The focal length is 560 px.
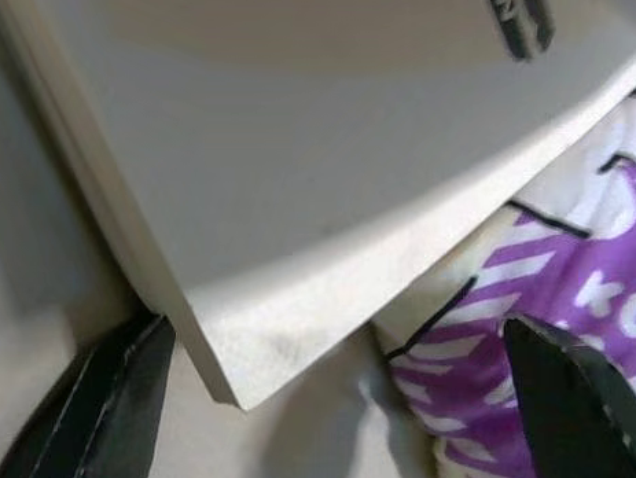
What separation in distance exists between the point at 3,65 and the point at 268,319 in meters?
0.06

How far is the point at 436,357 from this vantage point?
143 millimetres

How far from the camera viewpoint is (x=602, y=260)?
0.14 meters

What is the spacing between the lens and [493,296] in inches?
5.40

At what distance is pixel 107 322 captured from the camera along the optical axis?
96 millimetres

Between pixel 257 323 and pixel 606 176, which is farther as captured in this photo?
pixel 606 176

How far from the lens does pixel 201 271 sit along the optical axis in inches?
3.41

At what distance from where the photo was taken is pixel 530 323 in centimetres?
10.4

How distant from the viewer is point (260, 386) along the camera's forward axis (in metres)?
0.09

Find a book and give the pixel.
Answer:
[307,138]

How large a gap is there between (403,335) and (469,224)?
0.04 meters

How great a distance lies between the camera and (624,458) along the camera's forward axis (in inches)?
2.88

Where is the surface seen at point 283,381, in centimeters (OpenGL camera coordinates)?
(-0.6, -2.4, -9.6)

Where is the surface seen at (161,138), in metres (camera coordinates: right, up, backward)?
(-0.024, 0.016, -0.086)

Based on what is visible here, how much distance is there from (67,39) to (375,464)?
12.6 centimetres

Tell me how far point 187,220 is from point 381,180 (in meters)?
0.04

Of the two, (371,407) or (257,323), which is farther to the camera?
(371,407)

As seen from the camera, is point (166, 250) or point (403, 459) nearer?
point (166, 250)
